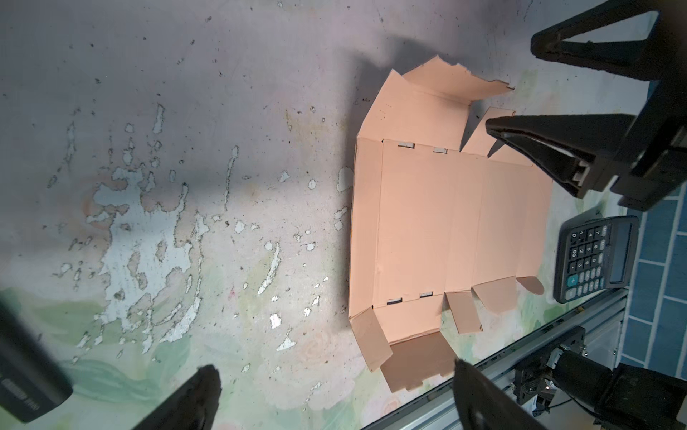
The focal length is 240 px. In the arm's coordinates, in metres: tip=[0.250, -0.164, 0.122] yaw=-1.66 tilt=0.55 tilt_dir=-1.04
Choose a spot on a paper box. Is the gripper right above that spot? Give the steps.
Paper box: at (452, 209)
Going straight down, the gripper lands at: (275, 276)
Gap right in the picture: about 0.192 m
Gap up in the picture: about 0.042 m
Picture right, in the arm's axes = (cos(yaw), sin(yaw)) = (cos(-1.66), sin(-1.66)) = (-0.089, -0.996)
Picture up, in the arm's axes = (-sin(yaw), cos(yaw)) = (0.996, -0.089)
Move = gap right * picture right + gap up * picture up = 0.192 * (-0.089, -0.996) + 0.042 * (0.996, -0.089) = (0.025, -0.195) m
Goal = tip + move = (0.250, -0.164) + (0.025, -0.195) = (0.275, -0.359) m
Distance to move = sqrt(0.025^2 + (-0.195)^2) = 0.197 m
Lined up (within 0.02 m)? 0.197 >= 0.02, so no
